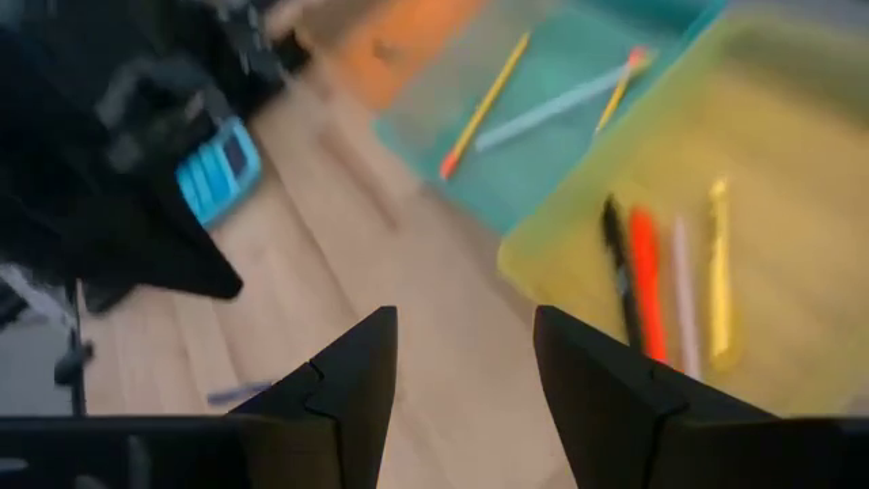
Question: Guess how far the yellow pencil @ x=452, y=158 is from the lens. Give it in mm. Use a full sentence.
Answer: In this image, the depth of the yellow pencil @ x=452, y=158 is roughly 437 mm.

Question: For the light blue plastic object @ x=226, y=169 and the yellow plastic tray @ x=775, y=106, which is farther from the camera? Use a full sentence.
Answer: Comparing the yellow plastic tray @ x=775, y=106 and the light blue plastic object @ x=226, y=169, the more distant object is the light blue plastic object.

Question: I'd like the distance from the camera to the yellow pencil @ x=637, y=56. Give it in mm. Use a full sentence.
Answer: The yellow pencil @ x=637, y=56 appears at a camera distance of 406 mm.

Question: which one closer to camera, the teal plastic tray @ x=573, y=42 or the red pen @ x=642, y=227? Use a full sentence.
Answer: In the depth comparison of the teal plastic tray @ x=573, y=42 and the red pen @ x=642, y=227, the closer one is the red pen.

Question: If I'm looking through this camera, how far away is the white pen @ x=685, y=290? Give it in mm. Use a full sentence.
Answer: The estimated depth of the white pen @ x=685, y=290 from the camera is 305 mm.

